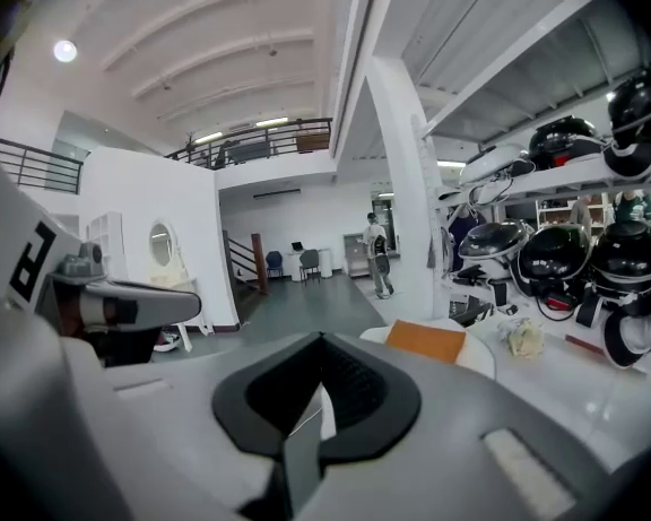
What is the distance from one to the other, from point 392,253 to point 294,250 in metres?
3.621

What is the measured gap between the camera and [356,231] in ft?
14.624

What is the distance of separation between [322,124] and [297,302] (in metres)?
3.774

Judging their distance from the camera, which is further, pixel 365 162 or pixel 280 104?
pixel 280 104

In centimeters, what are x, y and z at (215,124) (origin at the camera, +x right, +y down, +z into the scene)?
(-360.3, -437.9, 402.4)

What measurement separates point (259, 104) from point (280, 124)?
2283 millimetres

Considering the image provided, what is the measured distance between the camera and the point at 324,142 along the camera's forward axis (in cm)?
312.5

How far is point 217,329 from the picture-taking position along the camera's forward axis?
1.926 metres

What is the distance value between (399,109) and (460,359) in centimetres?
138.7

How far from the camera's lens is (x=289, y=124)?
2998 mm

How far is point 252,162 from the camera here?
2899 mm

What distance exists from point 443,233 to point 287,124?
12.450 feet

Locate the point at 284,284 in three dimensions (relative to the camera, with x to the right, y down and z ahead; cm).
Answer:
(-97.6, 56.8, 397.8)

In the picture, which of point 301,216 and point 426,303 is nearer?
point 426,303

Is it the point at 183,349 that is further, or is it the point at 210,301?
the point at 210,301

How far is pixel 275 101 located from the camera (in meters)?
3.873

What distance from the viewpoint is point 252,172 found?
2922mm

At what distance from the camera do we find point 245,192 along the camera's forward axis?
390.2cm

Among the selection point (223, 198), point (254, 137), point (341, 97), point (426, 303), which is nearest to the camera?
point (426, 303)

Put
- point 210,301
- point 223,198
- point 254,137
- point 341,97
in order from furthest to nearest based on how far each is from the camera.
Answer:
1. point 223,198
2. point 254,137
3. point 210,301
4. point 341,97

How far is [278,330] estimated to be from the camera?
1967mm

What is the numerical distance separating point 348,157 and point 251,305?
3116 millimetres

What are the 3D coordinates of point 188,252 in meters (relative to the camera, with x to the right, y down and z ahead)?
(-1.696, -0.080, 1.774)
